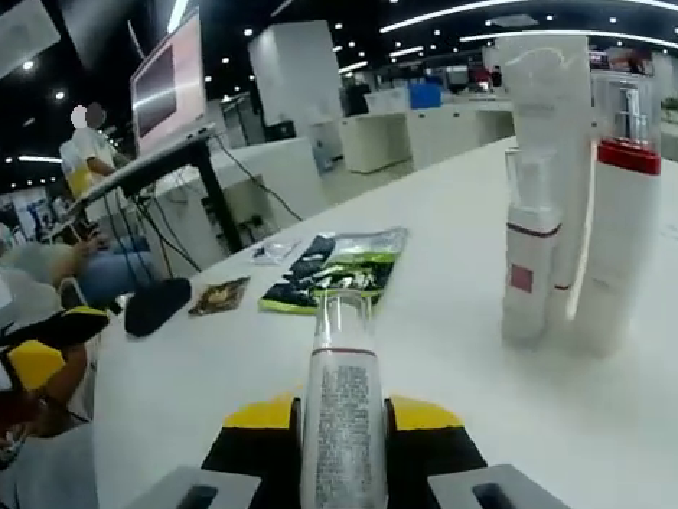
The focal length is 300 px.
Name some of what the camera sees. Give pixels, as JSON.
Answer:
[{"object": "clear-capped bottle", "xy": [344, 420]}]

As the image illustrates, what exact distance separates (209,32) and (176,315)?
15.565 ft

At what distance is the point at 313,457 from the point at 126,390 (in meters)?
0.241

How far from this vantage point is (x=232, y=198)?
2.020m

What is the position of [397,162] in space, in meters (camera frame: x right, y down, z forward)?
(0.713, -1.140, 3.594)

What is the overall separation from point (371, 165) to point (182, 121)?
3146 millimetres

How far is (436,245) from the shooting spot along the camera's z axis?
0.314 metres

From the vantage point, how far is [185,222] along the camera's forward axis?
1.542 meters

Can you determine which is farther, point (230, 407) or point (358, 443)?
point (230, 407)

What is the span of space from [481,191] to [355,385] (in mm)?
423

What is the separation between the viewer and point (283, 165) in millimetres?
1880

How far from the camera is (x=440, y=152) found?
2.516 m

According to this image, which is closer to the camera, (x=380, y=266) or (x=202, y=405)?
(x=202, y=405)

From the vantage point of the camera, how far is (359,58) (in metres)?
4.957

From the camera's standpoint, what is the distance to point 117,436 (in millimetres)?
161

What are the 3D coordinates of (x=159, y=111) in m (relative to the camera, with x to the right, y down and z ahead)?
(-0.377, -0.304, 0.511)

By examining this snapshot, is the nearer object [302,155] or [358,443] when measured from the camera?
[358,443]

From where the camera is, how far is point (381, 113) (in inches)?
116.61
